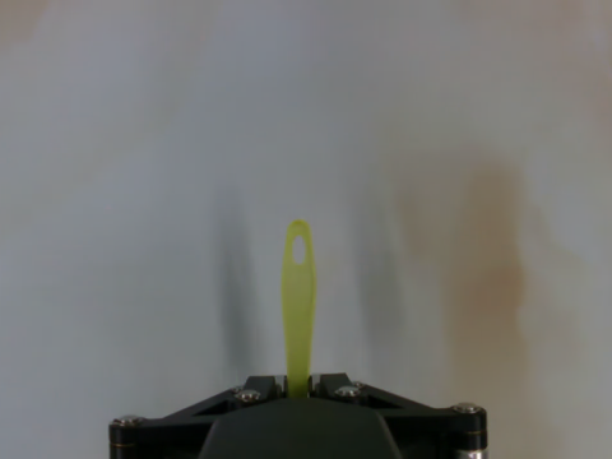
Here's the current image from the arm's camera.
1. Work out how far the point at (x=487, y=364) is from the camera's viewpoint.
0.308 meters.
2. What's the 3D distance the point at (x=349, y=131) to the point at (x=135, y=372)?
0.172 meters.
3. what depth is the point at (x=547, y=105) at
0.317 meters.
4. Q: distance between the point at (x=487, y=364) and the point at (x=431, y=124)?
0.132 meters.
5. So how far away from us is the point at (x=349, y=131) in this picture?
0.313 meters.
